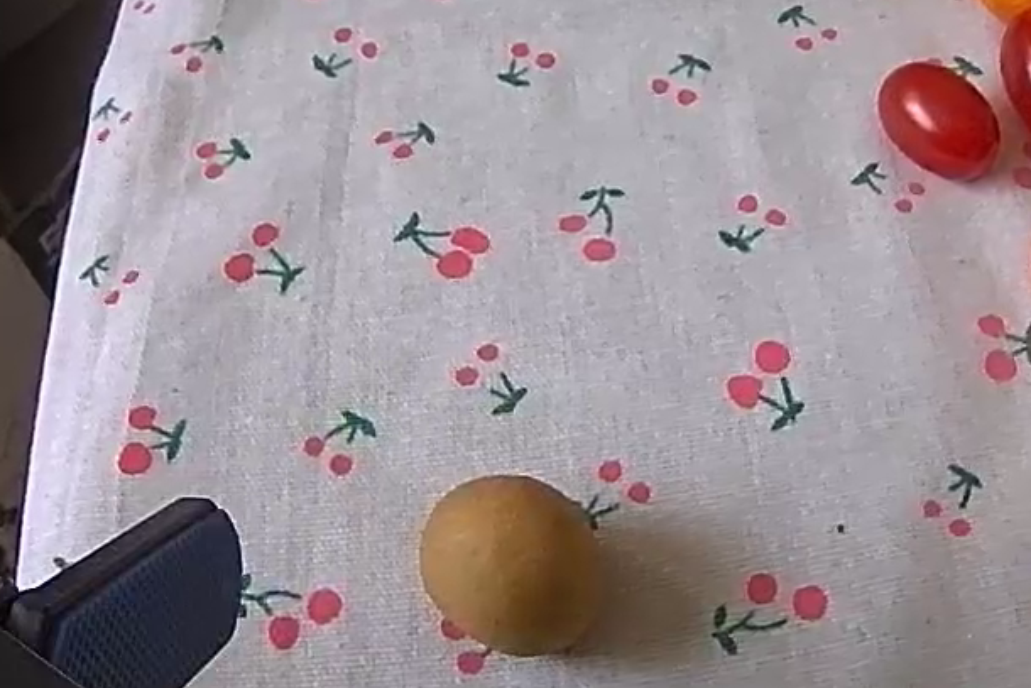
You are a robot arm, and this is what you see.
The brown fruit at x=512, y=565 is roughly 27 millimeters across.
